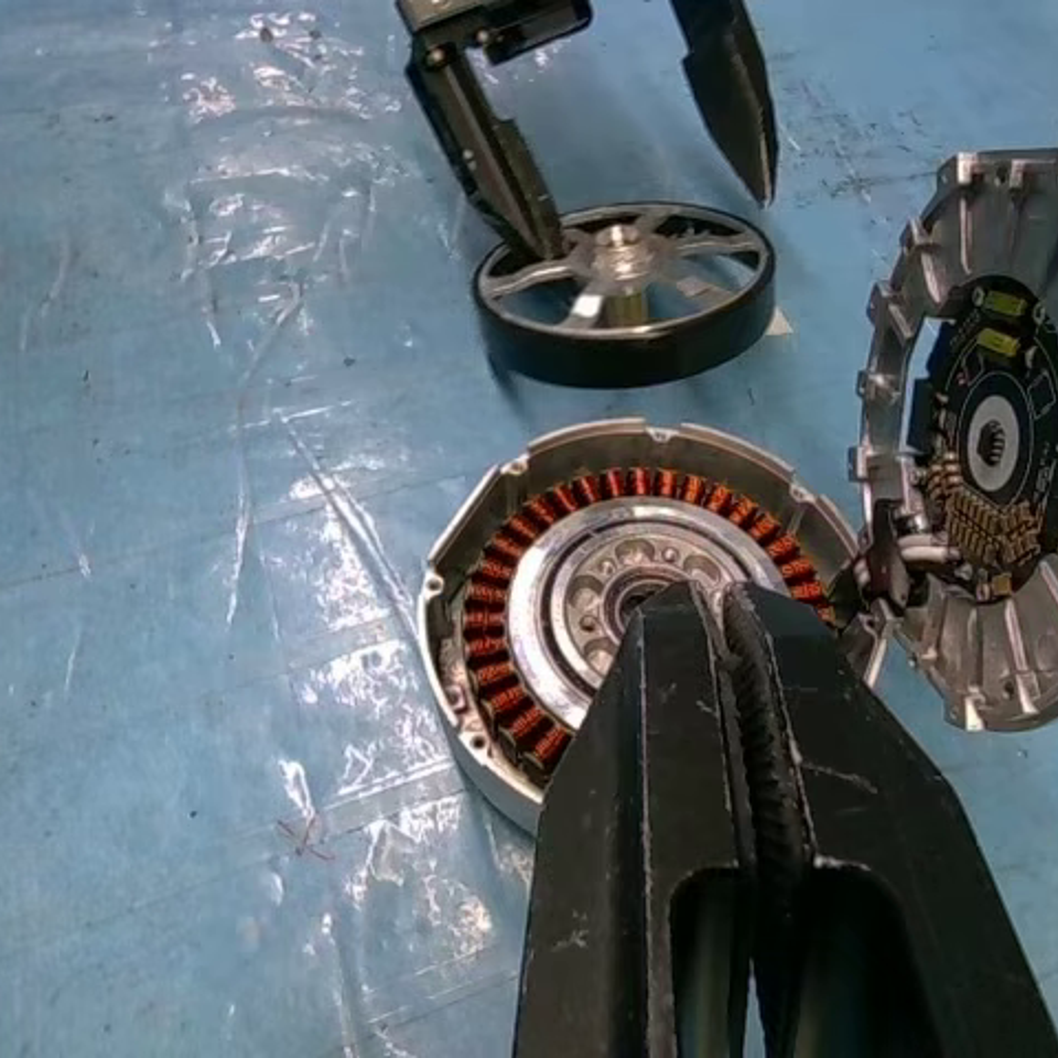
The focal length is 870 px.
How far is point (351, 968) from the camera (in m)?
0.162
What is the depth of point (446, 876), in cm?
17.2
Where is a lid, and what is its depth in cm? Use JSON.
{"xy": [1017, 457], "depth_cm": 13.9}
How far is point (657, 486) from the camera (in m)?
0.197
